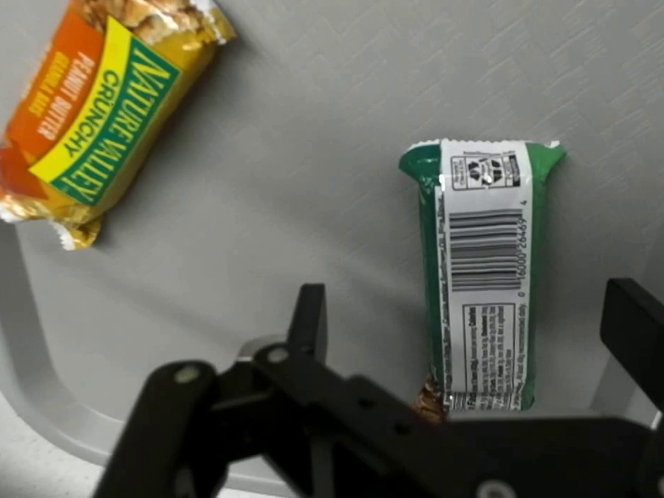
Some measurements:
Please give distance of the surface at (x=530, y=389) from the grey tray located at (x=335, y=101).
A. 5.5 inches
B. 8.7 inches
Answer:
A
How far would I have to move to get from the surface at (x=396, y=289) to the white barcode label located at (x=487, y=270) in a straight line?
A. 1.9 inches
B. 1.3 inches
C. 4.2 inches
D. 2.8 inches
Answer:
A
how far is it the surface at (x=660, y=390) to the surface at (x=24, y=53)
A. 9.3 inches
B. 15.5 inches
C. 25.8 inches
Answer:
A
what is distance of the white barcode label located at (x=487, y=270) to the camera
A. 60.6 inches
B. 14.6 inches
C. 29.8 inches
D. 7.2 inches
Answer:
D
